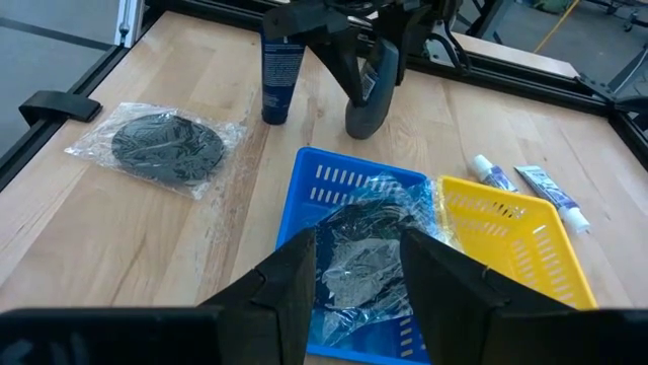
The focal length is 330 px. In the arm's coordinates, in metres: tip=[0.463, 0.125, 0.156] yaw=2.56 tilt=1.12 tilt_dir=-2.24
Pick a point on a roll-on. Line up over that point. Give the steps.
Roll-on: at (366, 102)
Spot straight below the gripper: (300, 364)
Error right in the image ≈ 0.045 m
Error up in the image ≈ 0.221 m
Image right, in the arm's axes = (cos(yaw), sin(yaw)) = (cos(2.56), sin(2.56)) = (-0.836, 0.549)
Image up, in the arm's axes = (-sin(yaw), cos(yaw)) = (-0.549, -0.836)
Move = error right · image right + error up · image up = 0.045 · (-0.836, 0.549) + 0.221 · (-0.549, -0.836) = (-0.159, -0.160) m
New position = tip + move = (0.463, 0.125) + (-0.159, -0.160) = (0.304, -0.035) m
Length of the move = √((-0.159)² + (-0.160)²) = 0.226 m
Lined up already (within 0.02 m)? 0.226 ≥ 0.02, so no
